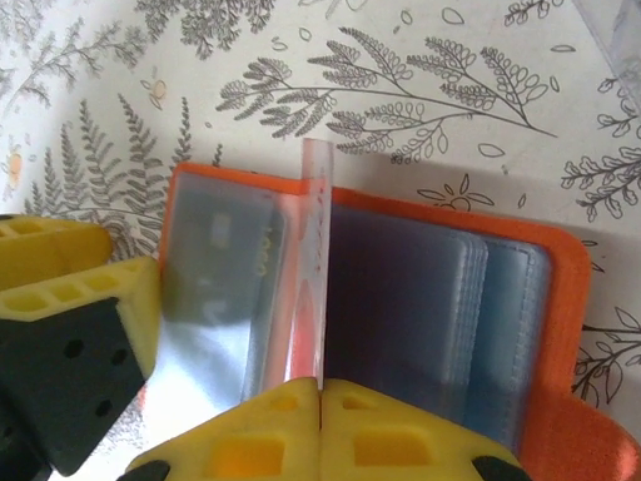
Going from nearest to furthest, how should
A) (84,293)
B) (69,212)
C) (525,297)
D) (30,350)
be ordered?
(525,297) → (30,350) → (84,293) → (69,212)

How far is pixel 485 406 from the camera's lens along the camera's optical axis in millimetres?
109

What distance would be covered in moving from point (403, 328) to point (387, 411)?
4.2cm

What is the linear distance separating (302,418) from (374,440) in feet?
0.037

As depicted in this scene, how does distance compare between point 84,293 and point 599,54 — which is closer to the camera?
point 599,54

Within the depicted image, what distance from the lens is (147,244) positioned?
0.196 m

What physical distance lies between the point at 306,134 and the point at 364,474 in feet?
0.357

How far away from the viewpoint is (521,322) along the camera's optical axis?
0.103m

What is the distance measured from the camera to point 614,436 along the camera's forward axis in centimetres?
9.4

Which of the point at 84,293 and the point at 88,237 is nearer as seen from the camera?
the point at 84,293

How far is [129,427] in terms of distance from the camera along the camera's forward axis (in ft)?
0.663

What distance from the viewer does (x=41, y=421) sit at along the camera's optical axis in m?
0.136

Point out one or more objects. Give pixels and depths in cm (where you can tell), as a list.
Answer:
- card holder (561,333): 10.0 cm
- thin pale credit card (313,258)

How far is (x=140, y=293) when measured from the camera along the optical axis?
0.159 m

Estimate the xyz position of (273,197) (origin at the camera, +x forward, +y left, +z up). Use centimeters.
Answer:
(14.6, 1.4, 1.3)

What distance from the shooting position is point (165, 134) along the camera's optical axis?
0.189m

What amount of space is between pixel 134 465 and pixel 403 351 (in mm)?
69

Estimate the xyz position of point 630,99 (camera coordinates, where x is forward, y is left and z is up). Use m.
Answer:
(0.103, -0.066, 0.030)
